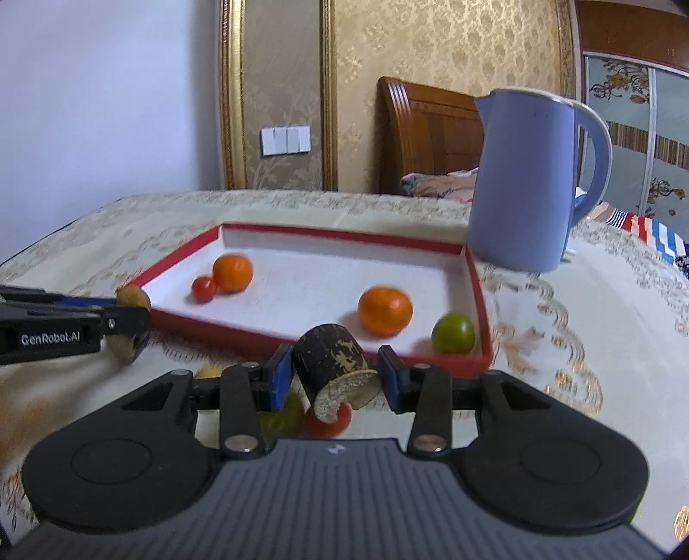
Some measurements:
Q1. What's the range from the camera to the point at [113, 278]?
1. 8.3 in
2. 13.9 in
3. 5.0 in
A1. 2

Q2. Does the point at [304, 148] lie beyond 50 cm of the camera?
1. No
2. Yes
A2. 2

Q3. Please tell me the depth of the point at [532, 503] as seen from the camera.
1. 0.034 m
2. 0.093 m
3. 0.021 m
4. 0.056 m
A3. 1

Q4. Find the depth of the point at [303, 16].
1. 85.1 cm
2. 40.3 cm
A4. 1

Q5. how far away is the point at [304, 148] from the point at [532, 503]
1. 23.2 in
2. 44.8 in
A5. 2

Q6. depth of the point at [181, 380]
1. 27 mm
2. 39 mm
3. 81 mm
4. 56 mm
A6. 3

